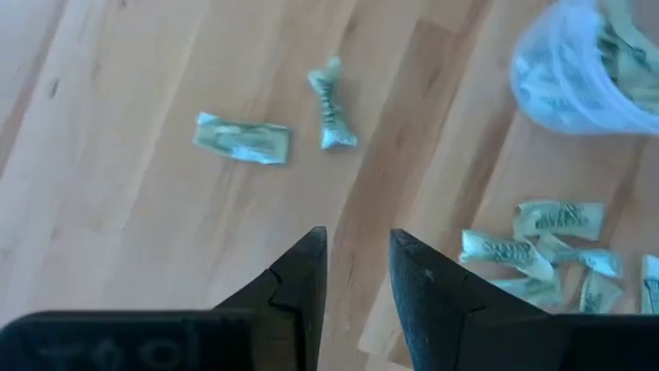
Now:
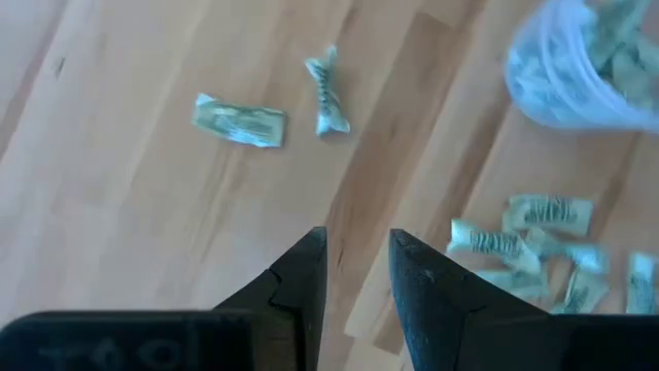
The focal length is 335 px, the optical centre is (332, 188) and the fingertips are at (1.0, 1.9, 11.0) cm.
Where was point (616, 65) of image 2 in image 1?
[621, 69]
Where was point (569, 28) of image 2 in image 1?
[581, 35]
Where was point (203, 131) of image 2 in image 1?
[205, 150]
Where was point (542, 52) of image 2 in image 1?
[551, 57]
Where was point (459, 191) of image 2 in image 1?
[469, 199]
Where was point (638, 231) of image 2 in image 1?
[650, 233]
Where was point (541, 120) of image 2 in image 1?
[548, 125]
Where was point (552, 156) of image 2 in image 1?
[560, 160]
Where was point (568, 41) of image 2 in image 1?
[581, 48]
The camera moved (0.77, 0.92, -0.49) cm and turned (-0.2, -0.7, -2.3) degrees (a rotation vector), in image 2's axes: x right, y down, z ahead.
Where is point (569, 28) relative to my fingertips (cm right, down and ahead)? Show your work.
Same point in image 1: (581, 35)
Lens distortion: small
Without the rotation = (581, 35) rotated by (0.2, 0.7, 2.3) degrees = (594, 42)
Shift in x = 594 - 569 = 25 px
Pixels from centre = 594 - 332 = 262 px
Depth = (focal length × move right - pixels from centre × move ahead) / shift = (335 × 0.77 - 262 × (-0.49)) / 25 = (257.95 - (-128.38)) / 25 = 386.33 / 25 = 15.5 cm
Right of the camera ≈ 11.2 cm
Down from the camera ≈ -7.5 cm
Offset = (right, down, depth) - fingertips = (11.2, -7.5, 15.5) - (1.0, 1.9, 11.0) = (10.2, -9.4, 4.5) cm
Between the fingers? no
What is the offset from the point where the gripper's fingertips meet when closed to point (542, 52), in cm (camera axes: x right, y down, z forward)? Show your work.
Same point in image 1: (551, 57)
Lens distortion: small
Without the rotation = (551, 57) rotated by (0.2, 0.7, 2.3) degrees = (562, 64)
Shift in x = 562 - 542 = 20 px
Pixels from centre = 562 - 332 = 230 px
Depth = (focal length × move right - pixels from centre × move ahead) / shift = (335 × 0.77 - 230 × (-0.49)) / 20 = (257.95 - (-112.7)) / 20 = 370.65 / 20 = 18.5 cm
Right of the camera ≈ 11.7 cm
Down from the camera ≈ -7.7 cm
Offset = (right, down, depth) - fingertips = (11.7, -7.7, 18.5) - (1.0, 1.9, 11.0) = (10.7, -9.6, 7.5) cm
Between the fingers? no
